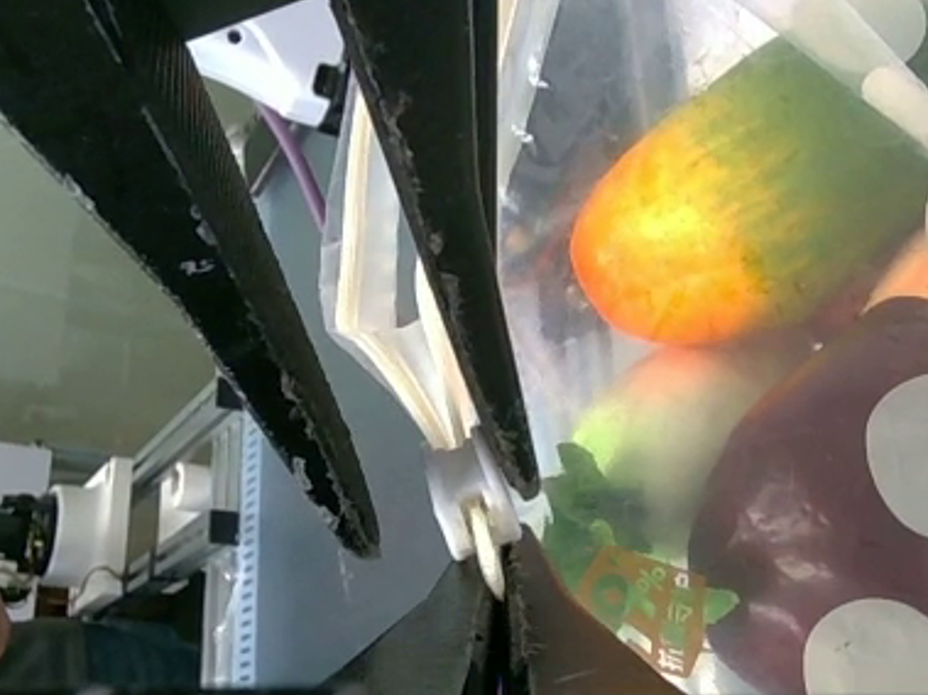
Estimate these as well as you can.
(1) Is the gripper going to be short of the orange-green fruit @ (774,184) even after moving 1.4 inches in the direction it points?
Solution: yes
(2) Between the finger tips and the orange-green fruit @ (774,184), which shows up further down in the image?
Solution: the finger tips
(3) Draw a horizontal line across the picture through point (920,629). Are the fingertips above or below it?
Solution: above
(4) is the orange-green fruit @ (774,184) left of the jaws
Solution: no
